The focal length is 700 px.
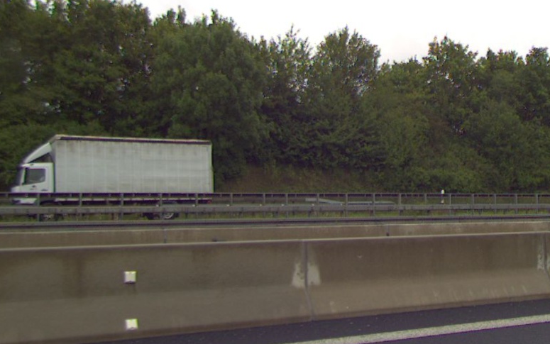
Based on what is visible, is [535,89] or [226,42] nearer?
[226,42]

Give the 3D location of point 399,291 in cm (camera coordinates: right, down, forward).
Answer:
(141, 129, 774)

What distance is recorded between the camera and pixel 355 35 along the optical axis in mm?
55161

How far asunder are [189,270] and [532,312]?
12.2 ft

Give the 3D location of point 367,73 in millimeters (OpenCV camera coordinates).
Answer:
(7477, -7598, 55438)

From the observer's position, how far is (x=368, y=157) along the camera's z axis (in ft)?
170

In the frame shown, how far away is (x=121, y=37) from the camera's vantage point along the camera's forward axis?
45.9 m

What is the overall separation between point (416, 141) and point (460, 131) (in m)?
4.90

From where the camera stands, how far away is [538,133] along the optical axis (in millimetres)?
58878

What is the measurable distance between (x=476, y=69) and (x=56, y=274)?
60995 millimetres

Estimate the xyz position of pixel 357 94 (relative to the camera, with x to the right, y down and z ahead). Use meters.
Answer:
(6.27, -5.59, 52.25)

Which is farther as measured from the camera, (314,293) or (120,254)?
(314,293)

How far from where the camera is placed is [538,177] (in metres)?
57.9

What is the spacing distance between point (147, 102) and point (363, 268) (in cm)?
3834

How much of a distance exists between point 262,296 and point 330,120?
4362 cm

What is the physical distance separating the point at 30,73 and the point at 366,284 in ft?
158

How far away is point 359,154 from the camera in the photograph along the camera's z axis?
53.2 metres

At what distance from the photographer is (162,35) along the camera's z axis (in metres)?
44.1

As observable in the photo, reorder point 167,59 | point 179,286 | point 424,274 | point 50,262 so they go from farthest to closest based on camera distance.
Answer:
point 167,59 > point 424,274 > point 179,286 > point 50,262

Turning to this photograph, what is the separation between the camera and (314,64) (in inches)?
2045

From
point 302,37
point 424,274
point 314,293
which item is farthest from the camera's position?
point 302,37

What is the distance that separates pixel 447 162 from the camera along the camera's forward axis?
54267 millimetres
